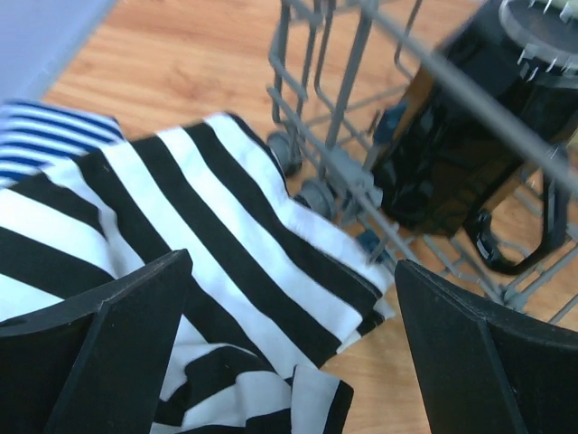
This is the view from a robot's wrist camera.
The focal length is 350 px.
Which sits further from the lens, the surface at (95, 97) or the surface at (332, 188)?
the surface at (95, 97)
How far does the surface at (426, 314) lie from the point of view of this shot?
11.5 centimeters
Please compare the surface at (230, 292) and the surface at (325, 404) and say which is nearer to the camera.
the surface at (325, 404)
How much distance separates the camera from the surface at (233, 302)?
21.0 centimeters
How far does the surface at (223, 342) lie from the point of view of this shot?
19.1 centimeters
what's the real distance the surface at (230, 292) to the surface at (233, 302)
0.7 centimeters
